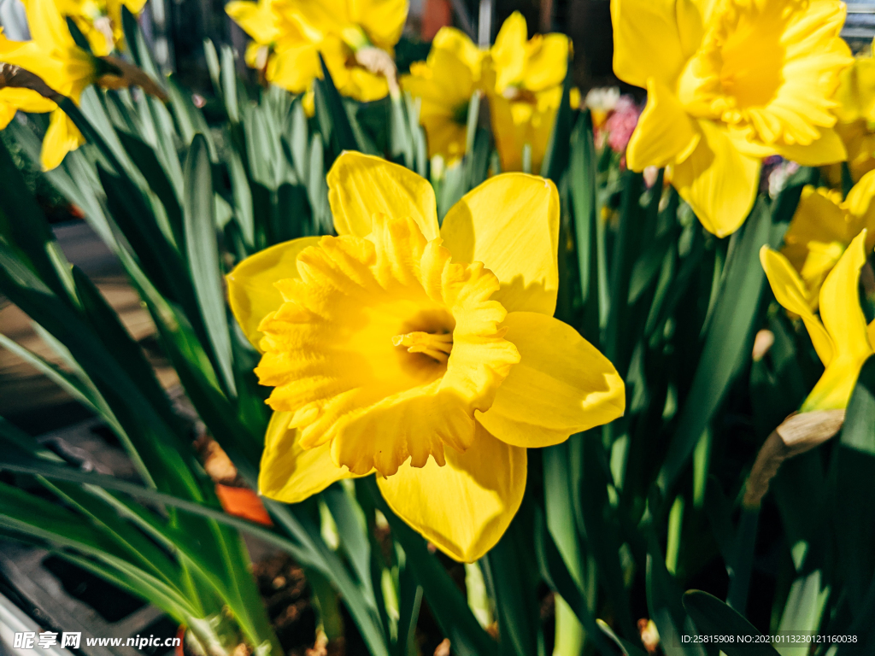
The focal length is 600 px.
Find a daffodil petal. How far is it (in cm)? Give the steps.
Pixel: (552, 386)
Edges: (508, 443), (585, 340)
Span in pixels = √((585 - 508)² + (443 - 340)²) = 129 px
Real span ≈ 2.8 cm
Distance = focal length × real span / span in pixels = 600 × 2.8 / 129 = 13.0 cm
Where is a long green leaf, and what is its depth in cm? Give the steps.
Pixel: (722, 342)
Edges: (666, 489), (766, 208)
Span in pixels = √((766 - 666)² + (489 - 208)²) = 298 px
Real span ≈ 7.7 cm
Distance = focal length × real span / span in pixels = 600 × 7.7 / 298 = 15.5 cm
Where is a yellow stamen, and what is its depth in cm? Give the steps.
Pixel: (427, 343)
Edges: (392, 338), (451, 348)
Span in pixels = √((451 - 392)² + (348 - 338)²) = 60 px
Real span ≈ 1.6 cm
Distance = focal length × real span / span in pixels = 600 × 1.6 / 60 = 16.0 cm
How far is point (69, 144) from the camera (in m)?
0.212
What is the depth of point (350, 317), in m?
0.164
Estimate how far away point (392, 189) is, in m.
0.149
